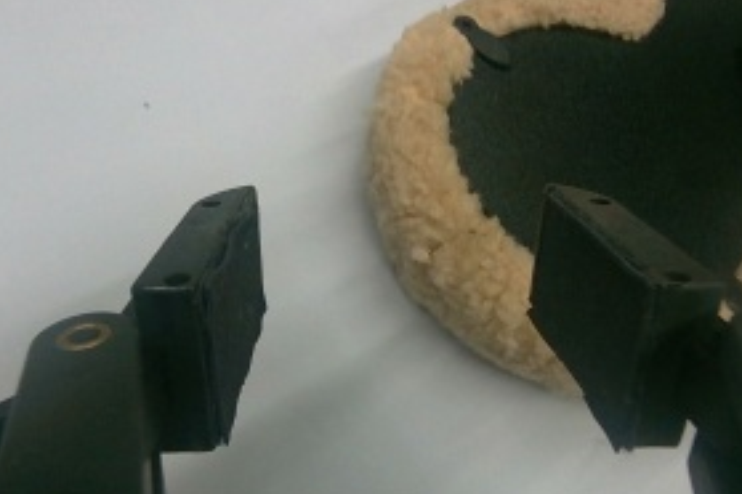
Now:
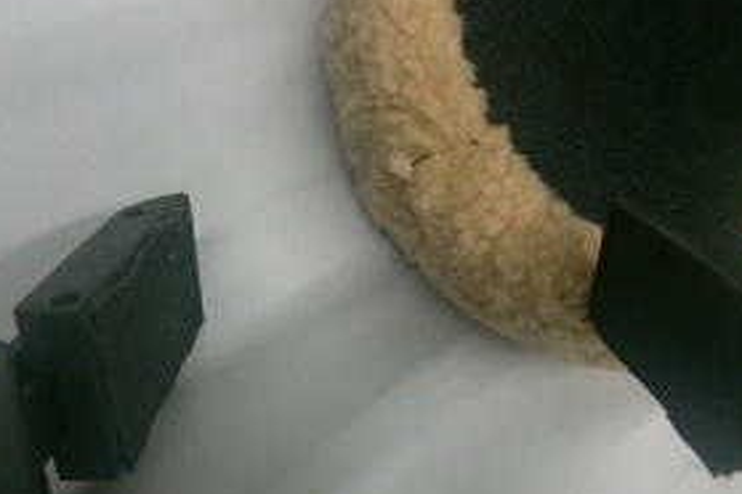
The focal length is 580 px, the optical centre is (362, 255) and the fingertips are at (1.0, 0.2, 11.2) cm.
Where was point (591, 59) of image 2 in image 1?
[568, 159]
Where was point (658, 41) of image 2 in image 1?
[627, 136]
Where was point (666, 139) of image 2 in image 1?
[643, 209]
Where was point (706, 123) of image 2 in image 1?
[680, 192]
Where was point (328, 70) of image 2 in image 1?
[368, 196]
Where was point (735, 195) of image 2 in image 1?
[717, 245]
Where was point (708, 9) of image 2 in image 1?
[670, 104]
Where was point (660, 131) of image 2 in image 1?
[637, 203]
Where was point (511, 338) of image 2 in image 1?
[535, 381]
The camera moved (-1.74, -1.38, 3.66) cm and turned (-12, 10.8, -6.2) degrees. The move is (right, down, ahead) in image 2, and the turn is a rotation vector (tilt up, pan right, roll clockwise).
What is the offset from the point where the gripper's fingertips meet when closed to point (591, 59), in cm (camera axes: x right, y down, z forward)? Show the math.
Same point in image 1: (568, 159)
Lens distortion: small
Corrected for the turn = (568, 159) rotated by (12, -10.8, 6.2) degrees = (474, 54)
Disparity in x = 474 - 591 = -117 px
Pixels from centre = 474 - 362 = 112 px
Depth = (focal length · move right - pixels from centre · move ahead) / disparity = (580 · (-1.74) - 112 · 3.66) / (-117) = (-1009.2 - 409.92) / (-117) = -1419.12 / (-117) = 12.1 cm
Right of the camera = (x - centre x) · depth / focal length = (591 - 362) · 12.1 / 580 = 4.8 cm
Down from the camera = (y - centre y) · depth / focal length = (59 - 255) · 12.1 / 580 = -4.1 cm
From the fingertips = (right, down, depth) - fingertips = (4.8, -4.1, 12.1) - (1.0, 0.2, 11.2) = (3.8, -4.3, 0.9) cm
Between the fingers? no
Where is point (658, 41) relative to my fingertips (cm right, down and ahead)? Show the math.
Same point in image 1: (627, 136)
Lens distortion: small
Corrected for the turn = (627, 136) rotated by (12, -10.8, 6.2) degrees = (533, 39)
Disparity in x = 533 - 658 = -125 px
Pixels from centre = 533 - 362 = 171 px
Depth = (focal length · move right - pixels from centre · move ahead) / disparity = (580 · (-1.74) - 171 · 3.66) / (-125) = (-1009.2 - 625.86) / (-125) = -1635.06 / (-125) = 13.1 cm
Right of the camera = (x - centre x) · depth / focal length = (658 - 362) · 13.1 / 580 = 6.7 cm
Down from the camera = (y - centre y) · depth / focal length = (41 - 255) · 13.1 / 580 = -4.8 cm
From the fingertips = (right, down, depth) - fingertips = (6.7, -4.8, 13.1) - (1.0, 0.2, 11.2) = (5.7, -5.0, 1.9) cm
Between the fingers? no
